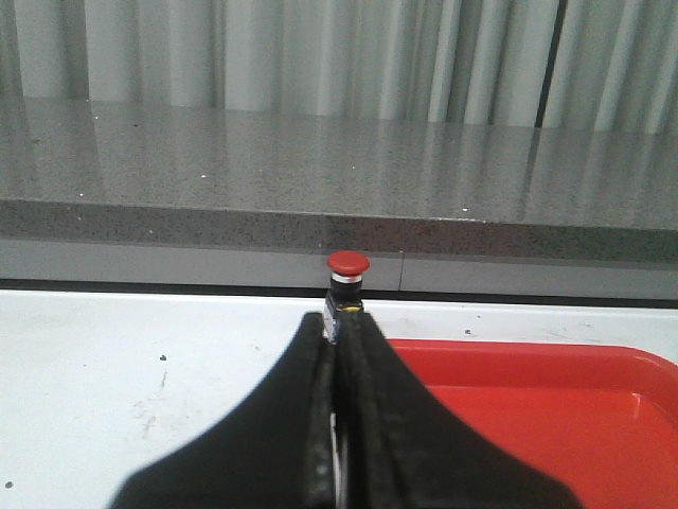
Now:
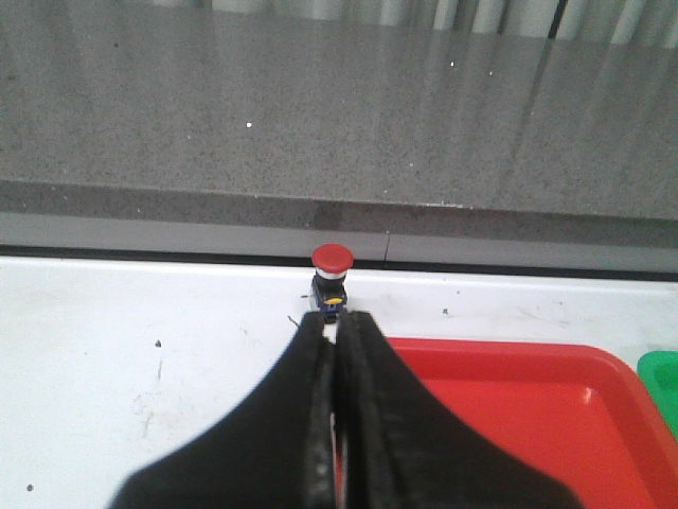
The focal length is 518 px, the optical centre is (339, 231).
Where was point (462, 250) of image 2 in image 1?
[478, 275]
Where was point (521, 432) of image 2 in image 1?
[568, 432]
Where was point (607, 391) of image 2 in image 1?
[655, 396]
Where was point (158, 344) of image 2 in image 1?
[163, 357]
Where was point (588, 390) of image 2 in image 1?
[633, 396]
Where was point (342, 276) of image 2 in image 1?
[359, 280]
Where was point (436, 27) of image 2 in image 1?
[431, 120]
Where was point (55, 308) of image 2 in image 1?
[55, 328]
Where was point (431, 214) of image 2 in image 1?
[445, 230]
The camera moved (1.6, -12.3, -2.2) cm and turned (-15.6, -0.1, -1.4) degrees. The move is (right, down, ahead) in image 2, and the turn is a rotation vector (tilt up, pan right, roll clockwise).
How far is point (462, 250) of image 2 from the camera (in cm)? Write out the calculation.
Same point in image 1: (478, 275)
Lens distortion: small
Corrected for the turn = (478, 275) rotated by (15.6, 0.1, 1.4) degrees = (481, 136)
Disparity in y = 136 - 250 = -114 px
Pixels from centre = 136 - 231 = -95 px
Depth = (focal length × move down - pixels from centre × move ahead) / disparity = (518 × (-12.3) - (-95) × (-2.2)) / (-114) = (-6371.4 - 209) / (-114) = -6580.4 / (-114) = 57.7 cm
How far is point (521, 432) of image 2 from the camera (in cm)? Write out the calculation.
Same point in image 1: (568, 432)
Lens distortion: small
Corrected for the turn = (568, 432) rotated by (15.6, 0.1, 1.4) degrees = (551, 287)
Disparity in y = 287 - 432 = -145 px
Pixels from centre = 287 - 231 = 56 px
Depth = (focal length × move down - pixels from centre × move ahead) / disparity = (518 × (-12.3) - 56 × (-2.2)) / (-145) = (-6371.4 - (-123.2)) / (-145) = -6248.2 / (-145) = 43.1 cm
